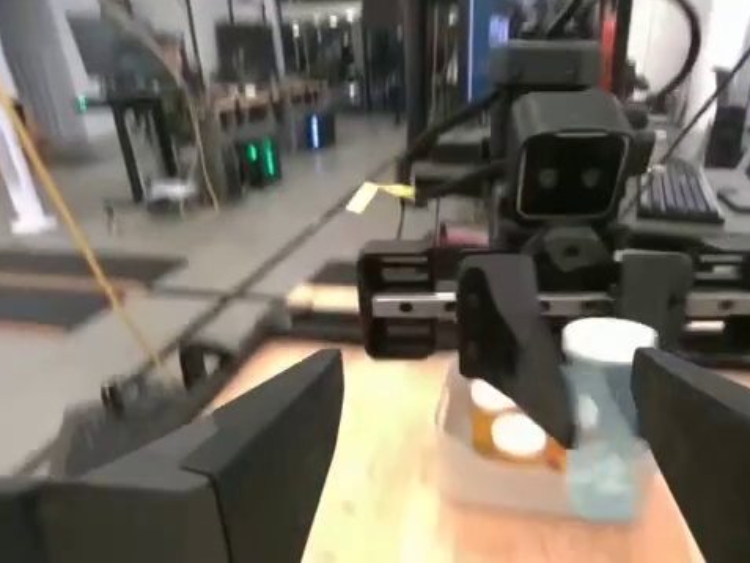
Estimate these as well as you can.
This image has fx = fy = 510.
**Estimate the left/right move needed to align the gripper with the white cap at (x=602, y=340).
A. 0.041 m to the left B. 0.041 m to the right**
B

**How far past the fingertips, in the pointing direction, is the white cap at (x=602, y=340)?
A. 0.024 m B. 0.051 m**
B

